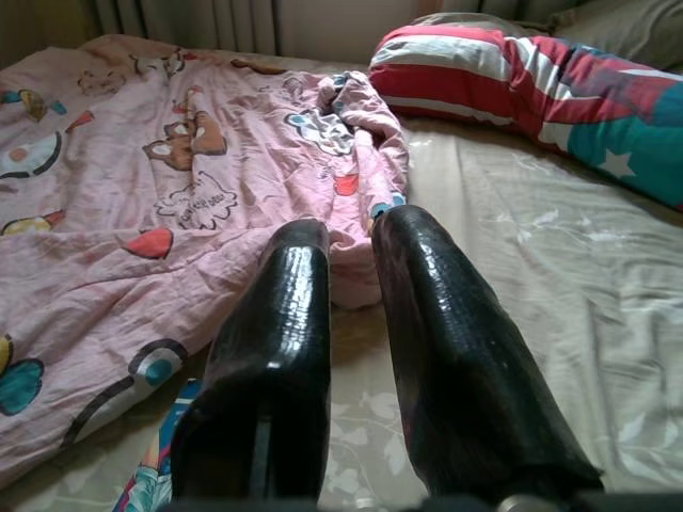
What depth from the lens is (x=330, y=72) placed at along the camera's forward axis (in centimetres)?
127.7

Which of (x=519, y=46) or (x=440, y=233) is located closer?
(x=440, y=233)

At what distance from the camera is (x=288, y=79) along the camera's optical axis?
1133 mm

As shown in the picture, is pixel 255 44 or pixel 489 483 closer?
pixel 489 483

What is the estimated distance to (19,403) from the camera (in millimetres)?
398

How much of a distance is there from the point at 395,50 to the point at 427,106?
14.9 cm

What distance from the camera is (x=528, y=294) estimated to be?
0.604m

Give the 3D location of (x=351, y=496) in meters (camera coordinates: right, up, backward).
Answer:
(0.012, -0.218, -0.384)

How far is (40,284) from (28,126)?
1.756 ft

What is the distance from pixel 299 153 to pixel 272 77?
441 mm

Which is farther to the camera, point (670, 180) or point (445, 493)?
point (670, 180)

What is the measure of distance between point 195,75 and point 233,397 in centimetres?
122.9

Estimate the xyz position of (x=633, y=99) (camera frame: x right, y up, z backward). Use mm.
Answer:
(536, 281, -767)

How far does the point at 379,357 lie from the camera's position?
1.658ft

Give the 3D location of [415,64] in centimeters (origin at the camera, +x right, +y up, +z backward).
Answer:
(17.7, 43.5, -97.4)

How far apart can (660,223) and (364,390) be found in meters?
0.640

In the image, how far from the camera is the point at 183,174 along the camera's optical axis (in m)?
0.777

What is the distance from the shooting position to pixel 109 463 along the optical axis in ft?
1.305

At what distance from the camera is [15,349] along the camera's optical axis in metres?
0.409

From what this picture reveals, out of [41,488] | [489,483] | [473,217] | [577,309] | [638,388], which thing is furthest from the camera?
[473,217]

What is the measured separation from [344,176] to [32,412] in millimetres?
586

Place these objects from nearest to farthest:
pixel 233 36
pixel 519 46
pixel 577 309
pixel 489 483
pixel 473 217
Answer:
pixel 489 483 < pixel 577 309 < pixel 473 217 < pixel 519 46 < pixel 233 36

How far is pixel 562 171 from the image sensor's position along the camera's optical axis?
863 mm
